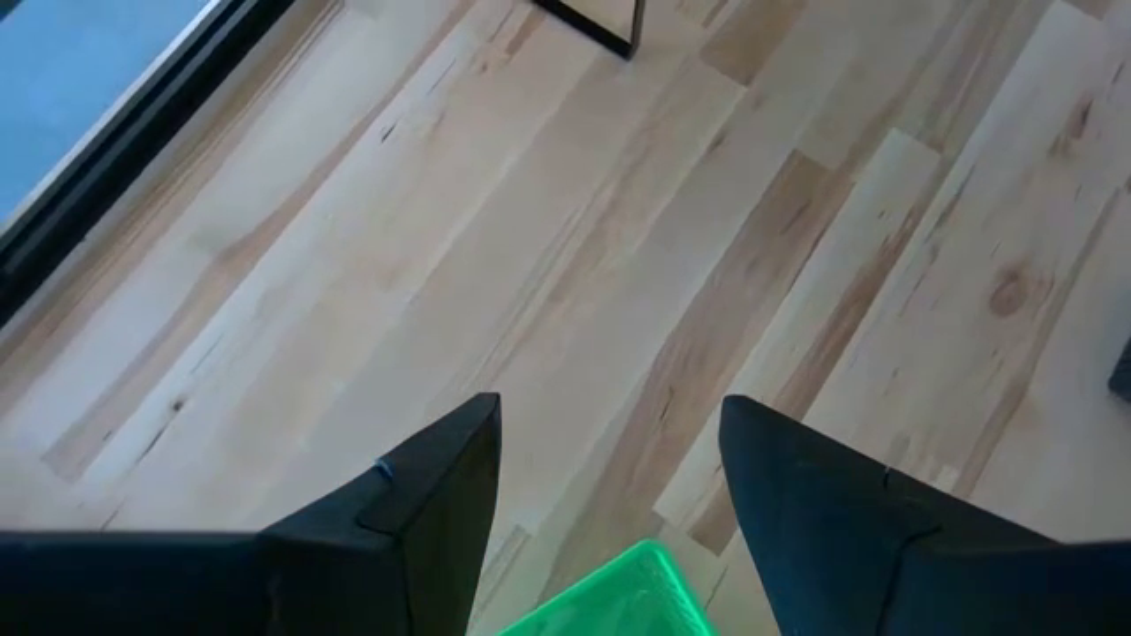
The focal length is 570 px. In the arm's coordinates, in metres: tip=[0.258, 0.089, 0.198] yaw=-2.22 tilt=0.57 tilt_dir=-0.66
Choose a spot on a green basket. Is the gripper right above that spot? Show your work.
Green basket: pixel (633, 599)
Going straight down, the gripper lands at: (587, 442)
Error right in the image: about 0.024 m
Error up in the image: about -0.083 m
Image right, in the arm's axes = (cos(yaw), sin(yaw)) = (cos(-2.22), sin(-2.22)) = (-0.605, -0.797)
Image up, in the arm's axes = (-sin(yaw), cos(yaw)) = (0.797, -0.605)
Move = error right * image right + error up * image up = 0.024 * (-0.605, -0.797) + (-0.083) * (0.797, -0.605) = (-0.081, 0.031) m
Goal = tip + move = (0.258, 0.089) + (-0.081, 0.031) = (0.177, 0.120) m
Distance to move = sqrt((-0.081)^2 + 0.031^2) = 0.087 m
Lined up (within 0.02 m)? 0.087 >= 0.02, so no
